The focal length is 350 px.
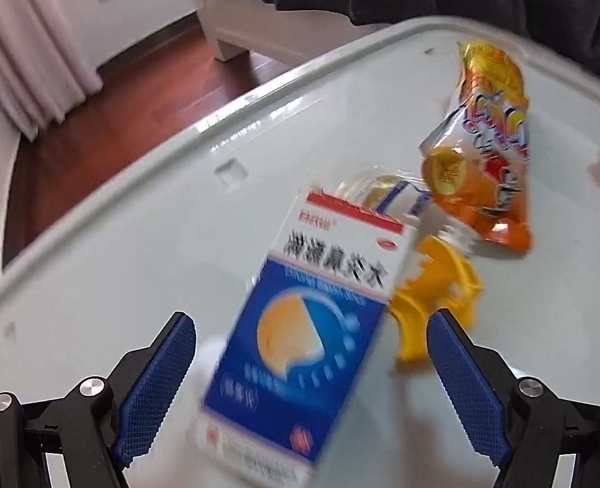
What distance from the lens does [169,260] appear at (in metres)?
0.211

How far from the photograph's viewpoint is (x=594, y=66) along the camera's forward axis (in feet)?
0.700

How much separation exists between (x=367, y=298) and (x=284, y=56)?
868mm

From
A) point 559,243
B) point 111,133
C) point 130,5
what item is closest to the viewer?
point 559,243

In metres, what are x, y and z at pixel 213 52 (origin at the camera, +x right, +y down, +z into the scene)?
(-0.352, -0.755, 1.223)

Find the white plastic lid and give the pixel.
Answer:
[211,355]

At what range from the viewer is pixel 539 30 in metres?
0.254

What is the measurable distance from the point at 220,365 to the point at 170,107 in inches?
46.46

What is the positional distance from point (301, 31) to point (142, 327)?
29.05 inches

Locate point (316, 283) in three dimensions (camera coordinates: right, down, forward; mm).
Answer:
(6, 15, 128)

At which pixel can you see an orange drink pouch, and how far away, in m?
[488, 152], 0.161 m

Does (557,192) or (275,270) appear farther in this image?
(557,192)

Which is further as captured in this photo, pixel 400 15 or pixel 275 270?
pixel 400 15

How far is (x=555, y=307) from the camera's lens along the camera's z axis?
0.138m

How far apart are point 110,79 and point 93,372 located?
182.6cm

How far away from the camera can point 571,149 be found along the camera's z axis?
18.9 centimetres

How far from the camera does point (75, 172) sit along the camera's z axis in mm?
1036

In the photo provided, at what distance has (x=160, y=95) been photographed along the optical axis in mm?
1183

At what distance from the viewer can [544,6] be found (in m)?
0.230
